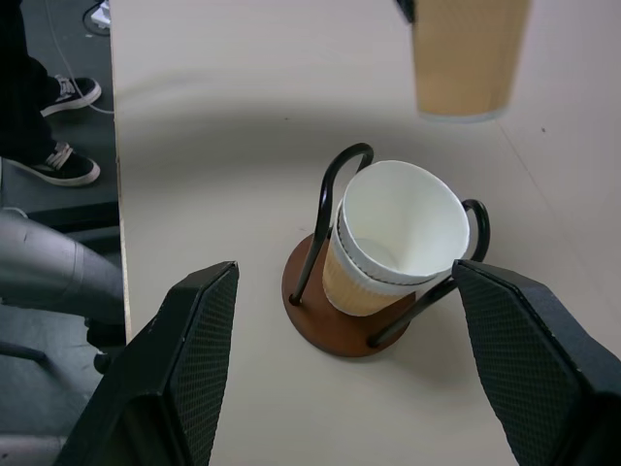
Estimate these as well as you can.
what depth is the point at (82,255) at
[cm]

51.2 cm

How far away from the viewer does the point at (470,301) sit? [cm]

9.7 cm

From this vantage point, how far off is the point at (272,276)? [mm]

303 mm

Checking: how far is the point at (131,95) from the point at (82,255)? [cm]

25.4 cm

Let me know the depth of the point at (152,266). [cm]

29.6 cm

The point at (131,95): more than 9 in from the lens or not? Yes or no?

yes

